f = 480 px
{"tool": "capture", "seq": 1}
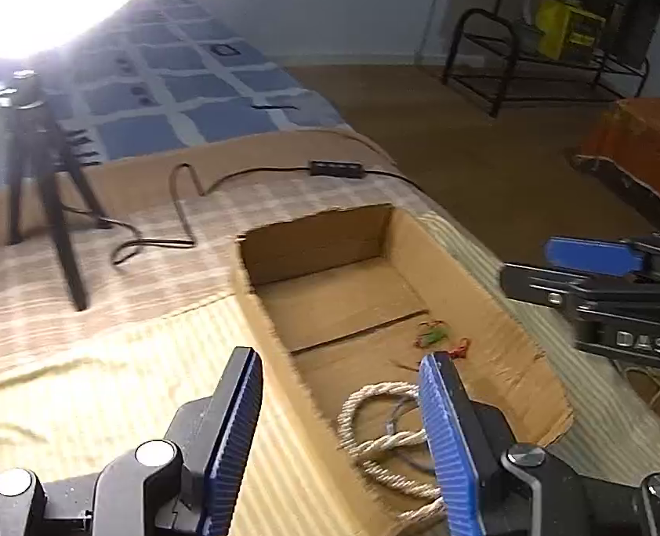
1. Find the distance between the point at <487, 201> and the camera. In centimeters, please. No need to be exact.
129 centimeters.
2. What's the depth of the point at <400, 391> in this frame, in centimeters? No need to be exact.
36 centimeters.
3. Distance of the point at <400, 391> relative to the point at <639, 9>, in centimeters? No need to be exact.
248 centimeters.
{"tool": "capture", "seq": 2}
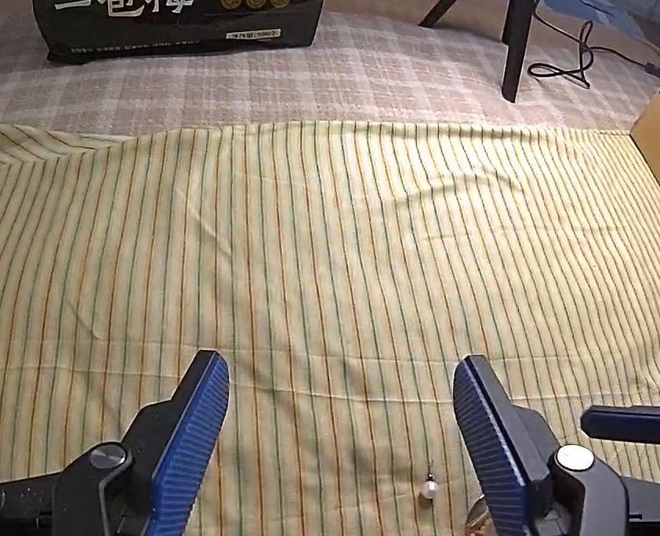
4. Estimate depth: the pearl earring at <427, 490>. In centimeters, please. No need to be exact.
21 centimeters.
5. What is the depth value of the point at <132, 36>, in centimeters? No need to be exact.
33 centimeters.
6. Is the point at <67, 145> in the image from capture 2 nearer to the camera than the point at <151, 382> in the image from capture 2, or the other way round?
The point at <151, 382> in the image from capture 2.
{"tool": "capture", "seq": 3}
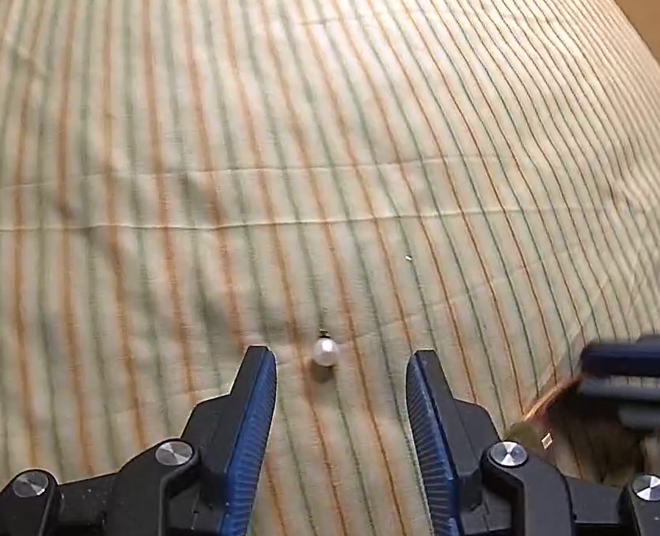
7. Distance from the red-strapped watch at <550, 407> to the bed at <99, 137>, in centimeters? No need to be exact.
20 centimeters.
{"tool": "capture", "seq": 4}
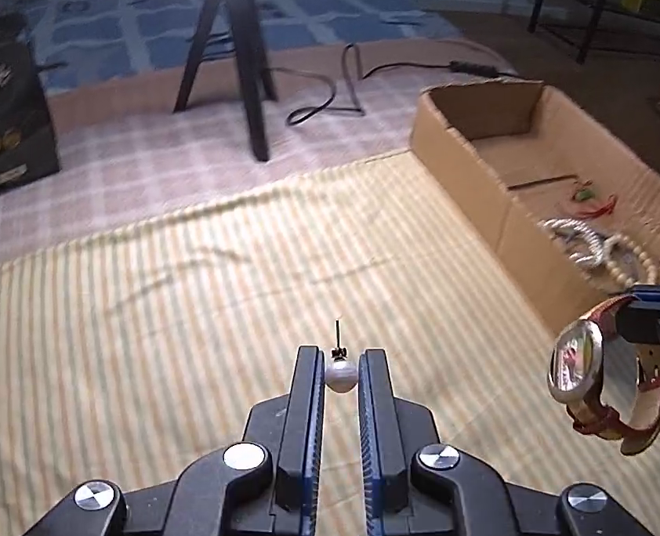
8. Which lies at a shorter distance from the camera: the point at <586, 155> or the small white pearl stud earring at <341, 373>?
The small white pearl stud earring at <341, 373>.
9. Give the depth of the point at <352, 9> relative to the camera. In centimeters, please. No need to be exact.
79 centimeters.
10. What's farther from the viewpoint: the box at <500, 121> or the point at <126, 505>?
The box at <500, 121>.
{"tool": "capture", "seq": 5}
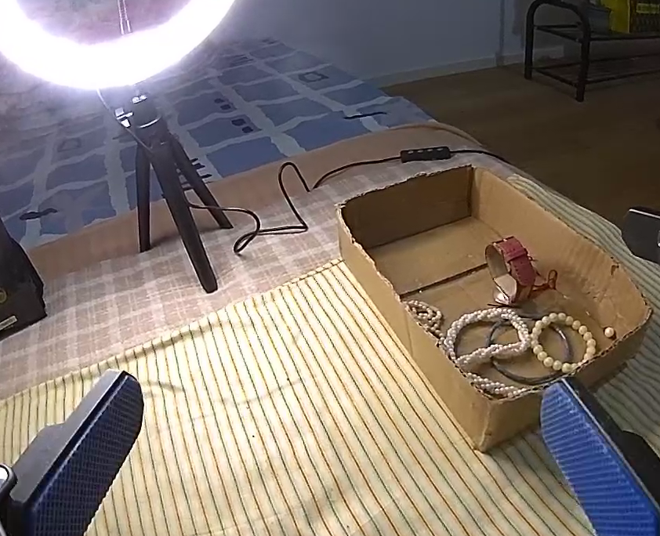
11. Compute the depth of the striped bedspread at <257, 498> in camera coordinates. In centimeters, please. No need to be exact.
30 centimeters.
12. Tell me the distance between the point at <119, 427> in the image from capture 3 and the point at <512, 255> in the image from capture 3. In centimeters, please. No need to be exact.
15 centimeters.
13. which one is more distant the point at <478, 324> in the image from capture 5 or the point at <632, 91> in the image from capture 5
The point at <632, 91> in the image from capture 5.
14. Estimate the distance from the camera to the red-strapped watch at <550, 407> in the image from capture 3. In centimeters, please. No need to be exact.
16 centimeters.
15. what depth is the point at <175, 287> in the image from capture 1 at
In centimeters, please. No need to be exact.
42 centimeters.
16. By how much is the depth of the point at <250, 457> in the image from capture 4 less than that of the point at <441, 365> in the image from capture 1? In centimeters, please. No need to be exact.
4 centimeters.
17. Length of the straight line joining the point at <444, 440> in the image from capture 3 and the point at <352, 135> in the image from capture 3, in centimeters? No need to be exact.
13 centimeters.
